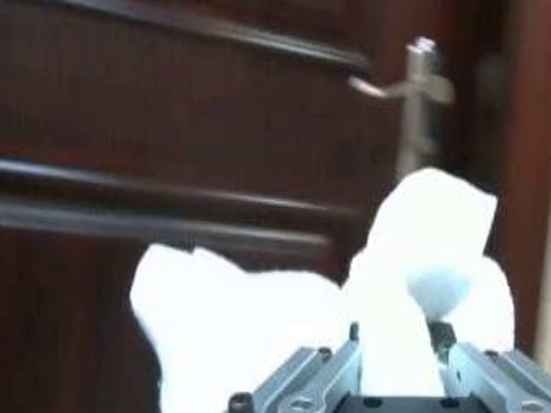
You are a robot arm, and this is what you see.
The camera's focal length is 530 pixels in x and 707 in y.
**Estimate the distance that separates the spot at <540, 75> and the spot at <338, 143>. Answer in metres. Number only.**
0.228

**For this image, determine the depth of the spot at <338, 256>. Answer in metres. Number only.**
0.616

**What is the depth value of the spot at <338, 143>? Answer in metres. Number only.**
0.603

